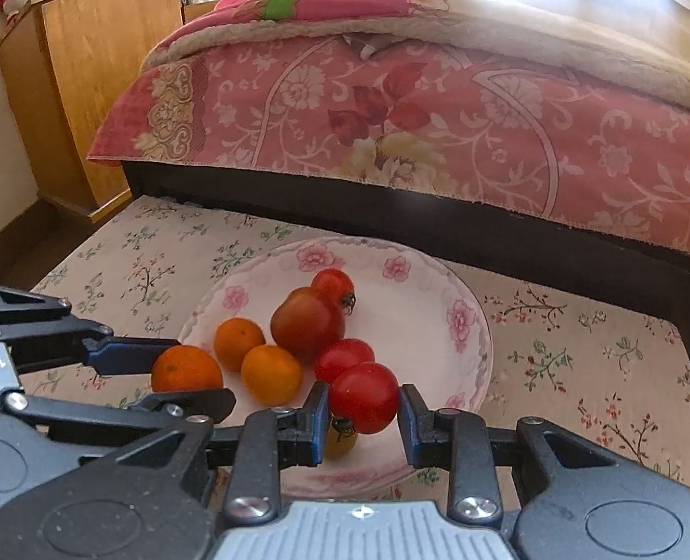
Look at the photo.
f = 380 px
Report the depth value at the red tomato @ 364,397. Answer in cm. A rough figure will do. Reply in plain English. It's about 13 cm away.
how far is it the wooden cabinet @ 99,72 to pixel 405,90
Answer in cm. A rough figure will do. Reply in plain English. About 72 cm, straight-line.
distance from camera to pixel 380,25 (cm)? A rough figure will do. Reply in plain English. Close to 24 cm.
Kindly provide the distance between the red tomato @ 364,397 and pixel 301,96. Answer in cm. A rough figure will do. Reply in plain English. That's roughly 25 cm.
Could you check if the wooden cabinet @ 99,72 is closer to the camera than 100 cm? Yep
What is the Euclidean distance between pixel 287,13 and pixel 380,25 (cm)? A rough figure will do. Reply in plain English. Approximately 8 cm.
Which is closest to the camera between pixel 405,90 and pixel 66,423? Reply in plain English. Pixel 66,423 is closer.
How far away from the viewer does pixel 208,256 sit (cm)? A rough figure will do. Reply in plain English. Somewhere near 33 cm.
